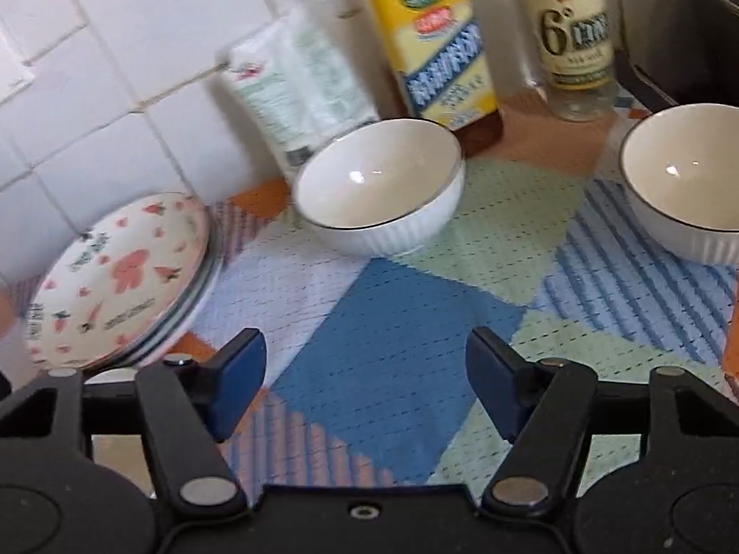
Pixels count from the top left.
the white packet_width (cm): 9.2
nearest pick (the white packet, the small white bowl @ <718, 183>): small white bowl
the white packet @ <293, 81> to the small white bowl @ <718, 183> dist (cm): 32.6
